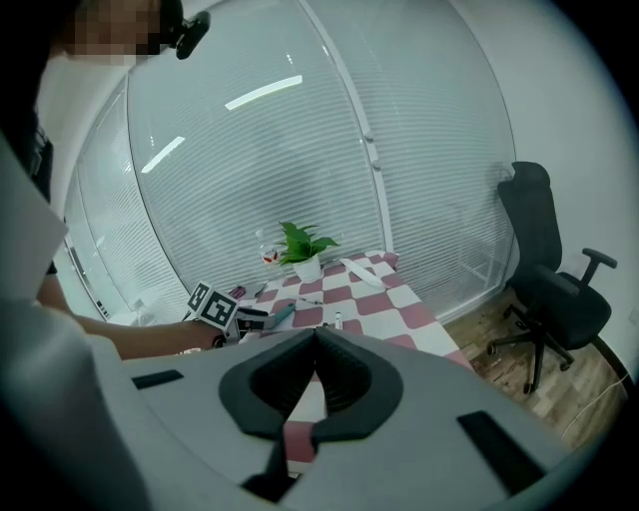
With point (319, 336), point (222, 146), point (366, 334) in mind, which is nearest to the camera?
point (319, 336)

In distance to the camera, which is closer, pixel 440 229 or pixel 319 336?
pixel 319 336

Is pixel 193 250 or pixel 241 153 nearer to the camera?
pixel 241 153

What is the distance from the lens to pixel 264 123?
44.9cm

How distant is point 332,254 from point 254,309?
15.66 inches

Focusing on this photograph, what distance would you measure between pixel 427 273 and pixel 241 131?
3.599ft

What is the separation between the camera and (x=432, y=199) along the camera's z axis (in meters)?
0.56

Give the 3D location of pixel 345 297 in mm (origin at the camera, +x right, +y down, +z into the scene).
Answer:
(80, 129, 408)

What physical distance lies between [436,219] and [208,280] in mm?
1192

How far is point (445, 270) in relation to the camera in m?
0.70

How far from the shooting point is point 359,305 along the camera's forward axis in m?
0.36

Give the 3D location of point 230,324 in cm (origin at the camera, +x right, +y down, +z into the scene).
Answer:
(-17.0, 14.1, 25.1)

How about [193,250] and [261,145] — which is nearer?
[261,145]

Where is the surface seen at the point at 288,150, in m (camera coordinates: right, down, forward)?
(-0.111, -0.384, 0.496)

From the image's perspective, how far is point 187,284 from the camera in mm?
699

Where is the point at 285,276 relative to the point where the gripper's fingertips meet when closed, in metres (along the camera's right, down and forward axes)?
(-0.129, 0.051, 0.508)

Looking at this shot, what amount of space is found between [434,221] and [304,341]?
78.8 centimetres

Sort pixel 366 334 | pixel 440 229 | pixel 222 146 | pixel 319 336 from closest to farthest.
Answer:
pixel 319 336
pixel 366 334
pixel 222 146
pixel 440 229

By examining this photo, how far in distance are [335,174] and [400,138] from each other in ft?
1.02

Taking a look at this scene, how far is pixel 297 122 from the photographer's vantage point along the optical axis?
45.4 centimetres

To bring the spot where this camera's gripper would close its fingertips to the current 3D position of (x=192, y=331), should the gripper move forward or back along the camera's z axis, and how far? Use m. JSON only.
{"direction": "forward", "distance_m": 0.104}

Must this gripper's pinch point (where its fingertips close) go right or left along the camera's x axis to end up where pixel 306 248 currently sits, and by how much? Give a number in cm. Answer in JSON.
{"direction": "left", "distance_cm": 3.2}

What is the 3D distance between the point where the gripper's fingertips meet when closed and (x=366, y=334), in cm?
23.9

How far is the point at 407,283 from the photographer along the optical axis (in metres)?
0.72

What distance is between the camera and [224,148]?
474mm

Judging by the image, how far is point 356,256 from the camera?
60.7 cm

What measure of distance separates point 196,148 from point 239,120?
224 mm
